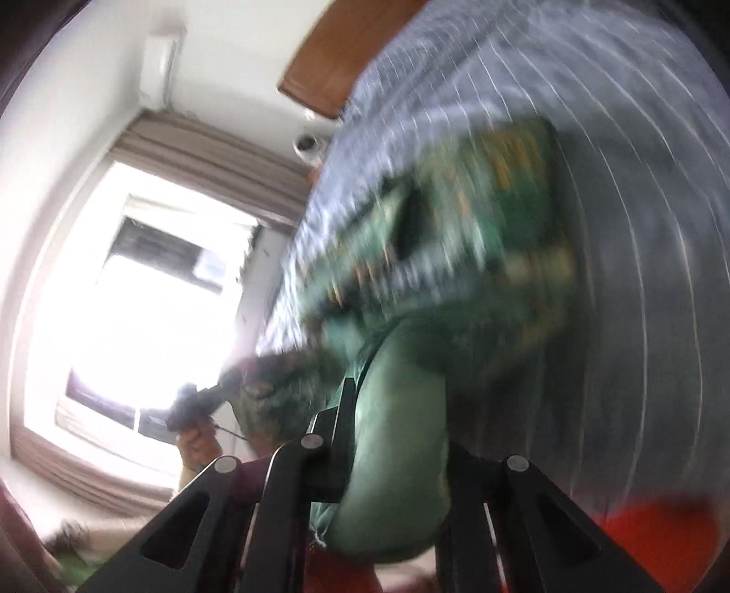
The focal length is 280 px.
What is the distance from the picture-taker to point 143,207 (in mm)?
2219

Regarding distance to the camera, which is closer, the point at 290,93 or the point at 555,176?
the point at 555,176

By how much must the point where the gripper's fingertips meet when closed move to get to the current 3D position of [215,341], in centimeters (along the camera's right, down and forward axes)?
(-172.0, 27.9, 266.3)

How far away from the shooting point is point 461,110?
17.94 inches

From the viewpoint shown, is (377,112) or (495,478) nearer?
(495,478)

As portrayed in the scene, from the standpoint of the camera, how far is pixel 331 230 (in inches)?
32.87

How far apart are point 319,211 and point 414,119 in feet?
1.71

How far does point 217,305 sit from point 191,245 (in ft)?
2.58

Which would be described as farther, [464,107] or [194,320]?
[194,320]

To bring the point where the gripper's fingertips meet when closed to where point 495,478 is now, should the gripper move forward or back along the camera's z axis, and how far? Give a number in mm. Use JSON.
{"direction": "back", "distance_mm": 59}

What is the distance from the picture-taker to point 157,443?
7.306ft

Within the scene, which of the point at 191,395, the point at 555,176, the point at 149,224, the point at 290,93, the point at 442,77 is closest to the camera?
the point at 555,176

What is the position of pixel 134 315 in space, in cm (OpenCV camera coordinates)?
(-264.1, 2.5, 234.9)

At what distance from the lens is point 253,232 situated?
2452 mm

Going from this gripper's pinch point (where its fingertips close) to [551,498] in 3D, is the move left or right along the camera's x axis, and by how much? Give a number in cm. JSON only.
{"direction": "right", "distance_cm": 4.9}

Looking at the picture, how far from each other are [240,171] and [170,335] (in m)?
1.91

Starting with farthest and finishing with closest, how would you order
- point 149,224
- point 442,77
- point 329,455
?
point 149,224, point 442,77, point 329,455

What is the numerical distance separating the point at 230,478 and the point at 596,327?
0.24 m

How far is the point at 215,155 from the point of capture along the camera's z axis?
2031 mm

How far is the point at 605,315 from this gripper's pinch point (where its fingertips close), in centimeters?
19.0

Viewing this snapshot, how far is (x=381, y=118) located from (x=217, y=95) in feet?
6.67

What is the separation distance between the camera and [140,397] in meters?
2.24

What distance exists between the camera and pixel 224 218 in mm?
2529

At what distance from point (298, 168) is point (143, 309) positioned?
232.0 centimetres

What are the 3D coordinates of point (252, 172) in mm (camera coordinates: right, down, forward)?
(-1088, -1325, 2230)

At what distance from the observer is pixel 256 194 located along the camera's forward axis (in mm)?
2234

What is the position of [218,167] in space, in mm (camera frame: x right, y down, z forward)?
(-1379, -1335, 2045)
